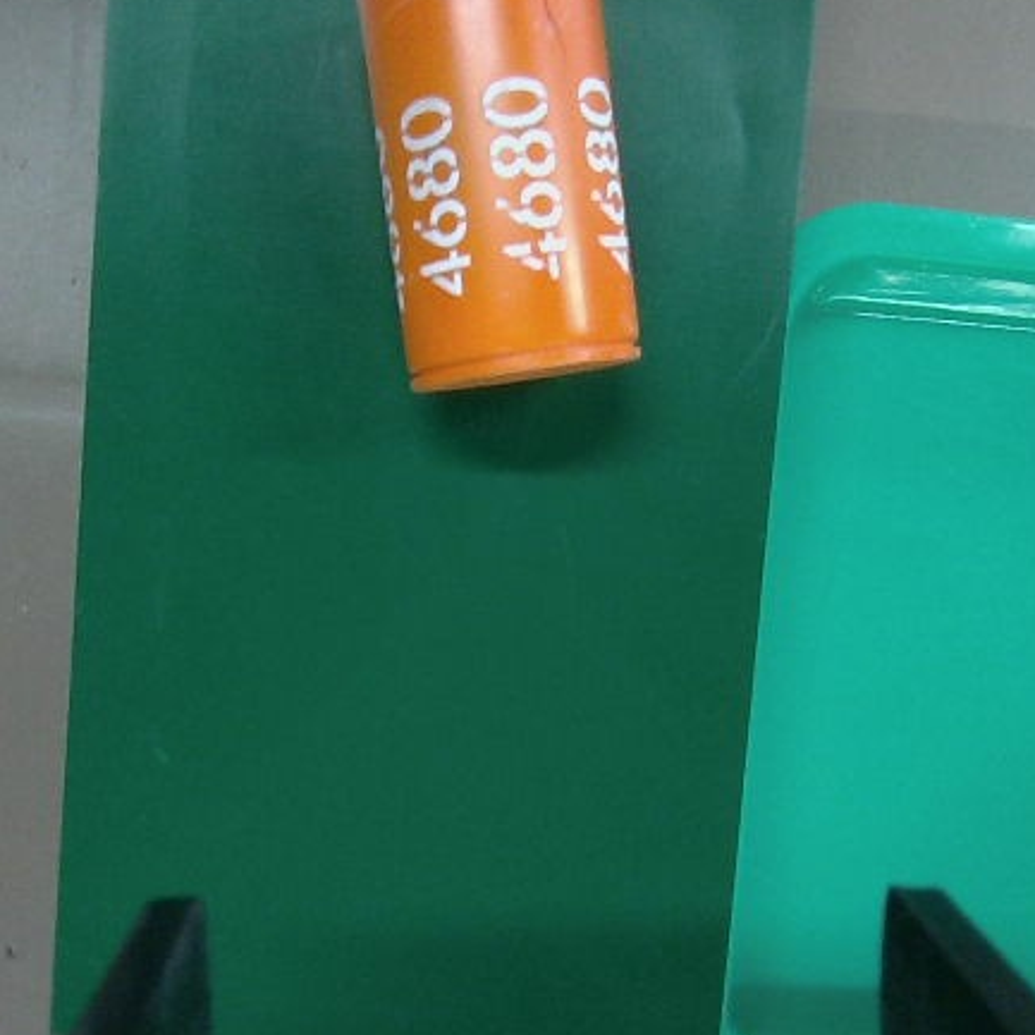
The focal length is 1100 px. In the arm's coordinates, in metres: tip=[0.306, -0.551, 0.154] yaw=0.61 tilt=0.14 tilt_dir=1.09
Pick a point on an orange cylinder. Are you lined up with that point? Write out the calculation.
Orange cylinder: pixel (486, 34)
Spot straight below the gripper: (468, 779)
Gap right in the image ~ 0.000 m
Gap up in the image ~ 0.144 m
Image right, in the arm's axes = (cos(yaw), sin(yaw)) = (cos(0.61), sin(0.61)) = (0.820, 0.573)
Image up, in the arm's axes = (-sin(yaw), cos(yaw)) = (-0.573, 0.820)
Move = gap right * image right + gap up * image up = 0.000 * (0.820, 0.573) + 0.144 * (-0.573, 0.820) = (-0.083, 0.118) m
New position = tip + move = (0.306, -0.551) + (-0.083, 0.118) = (0.223, -0.433) m
Length of the move = sqrt((-0.083)**2 + 0.118**2) = 0.144 m
Lined up (within 0.02 m)? 0.144 >= 0.02, so no
